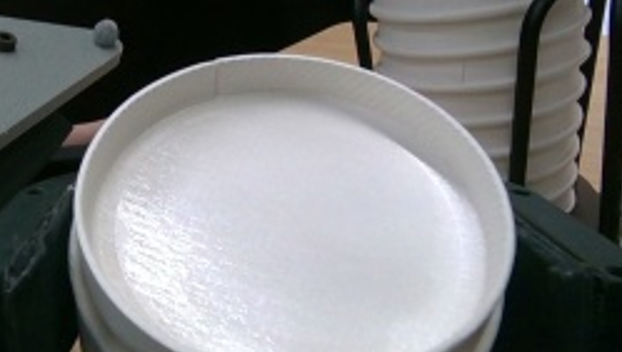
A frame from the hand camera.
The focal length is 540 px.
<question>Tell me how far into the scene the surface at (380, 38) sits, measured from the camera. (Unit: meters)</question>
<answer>~0.250 m</answer>
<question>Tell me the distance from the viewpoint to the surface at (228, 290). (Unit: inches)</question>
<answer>~2.7 in</answer>
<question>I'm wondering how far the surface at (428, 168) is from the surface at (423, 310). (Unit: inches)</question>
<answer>~1.0 in</answer>
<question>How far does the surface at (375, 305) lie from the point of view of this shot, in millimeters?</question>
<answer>~72 mm</answer>
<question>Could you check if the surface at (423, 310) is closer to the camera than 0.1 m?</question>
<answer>yes</answer>
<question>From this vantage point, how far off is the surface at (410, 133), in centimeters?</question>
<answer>~9.2 cm</answer>
